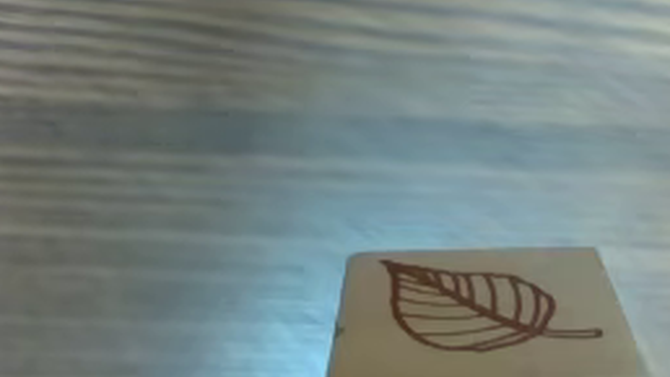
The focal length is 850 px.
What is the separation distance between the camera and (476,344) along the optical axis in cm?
8.5

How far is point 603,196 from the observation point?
18.9 centimetres

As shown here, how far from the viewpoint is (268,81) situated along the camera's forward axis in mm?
184

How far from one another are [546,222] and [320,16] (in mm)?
69

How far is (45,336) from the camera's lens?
211 mm

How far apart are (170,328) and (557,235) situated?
3.71 inches

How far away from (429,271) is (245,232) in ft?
0.342

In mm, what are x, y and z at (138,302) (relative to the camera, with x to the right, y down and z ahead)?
(-44, 27, 206)

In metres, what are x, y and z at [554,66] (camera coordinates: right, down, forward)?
(0.048, -0.027, 0.178)

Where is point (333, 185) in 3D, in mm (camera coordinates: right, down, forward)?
(0, -1, 192)

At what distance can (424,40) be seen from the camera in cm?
17.8

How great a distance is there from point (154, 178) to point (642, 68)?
11.0 centimetres

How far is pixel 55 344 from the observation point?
0.696 feet

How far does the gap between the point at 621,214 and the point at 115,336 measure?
123 millimetres

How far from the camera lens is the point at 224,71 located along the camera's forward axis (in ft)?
0.603

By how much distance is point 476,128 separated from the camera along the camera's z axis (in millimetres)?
185

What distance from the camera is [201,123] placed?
0.619ft

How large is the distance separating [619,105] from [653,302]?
0.052m
